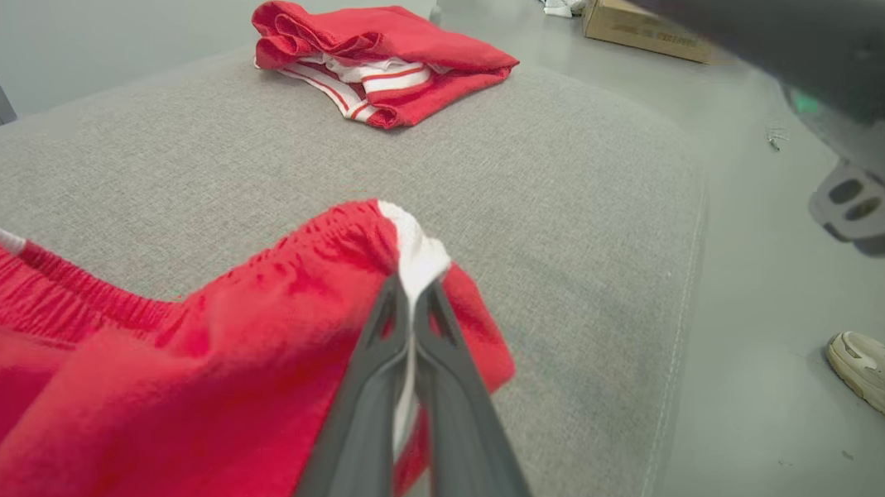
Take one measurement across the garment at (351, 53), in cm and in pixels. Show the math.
Actual size ≈ 19.5 cm
Edges: (255, 12), (457, 98)
Apparent size = sqrt((457 - 255)^2 + (98 - 12)^2) = 220 px
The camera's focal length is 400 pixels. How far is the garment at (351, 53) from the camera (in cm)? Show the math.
Distance = focal length * actual size / apparent size = 400 * 19.5 / 220 = 35.5 cm
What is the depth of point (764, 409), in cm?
54.1
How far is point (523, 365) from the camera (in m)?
0.20
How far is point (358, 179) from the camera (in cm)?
27.0
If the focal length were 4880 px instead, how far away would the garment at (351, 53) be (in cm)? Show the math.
Distance = focal length * actual size / apparent size = 4880 * 19.5 / 220 = 432.5 cm
